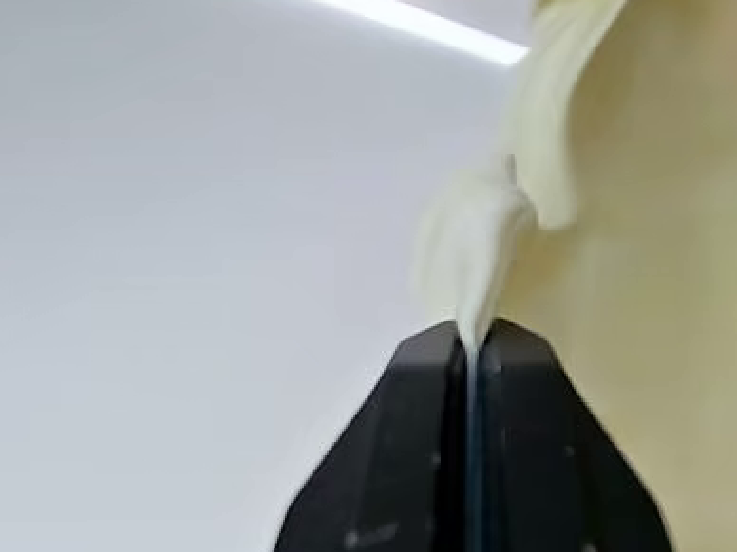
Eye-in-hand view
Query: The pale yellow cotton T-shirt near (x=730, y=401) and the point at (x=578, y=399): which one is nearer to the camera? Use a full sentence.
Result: In the depth comparison of the pale yellow cotton T-shirt near (x=730, y=401) and the point at (x=578, y=399), the closer one is the point at (x=578, y=399).
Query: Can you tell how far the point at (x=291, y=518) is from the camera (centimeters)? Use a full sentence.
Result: Measured from the camera, the point at (x=291, y=518) is 5.9 cm away.
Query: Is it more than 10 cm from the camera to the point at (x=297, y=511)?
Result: No
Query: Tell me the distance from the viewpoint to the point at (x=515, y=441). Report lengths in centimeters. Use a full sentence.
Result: The point at (x=515, y=441) has a depth from the camera of 6.2 cm.
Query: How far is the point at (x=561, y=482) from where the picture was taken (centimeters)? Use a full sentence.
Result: From the lens, the point at (x=561, y=482) is about 5.7 cm away.
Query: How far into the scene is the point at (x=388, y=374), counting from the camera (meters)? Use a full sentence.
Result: The point at (x=388, y=374) lies at roughly 0.075 m from the camera.
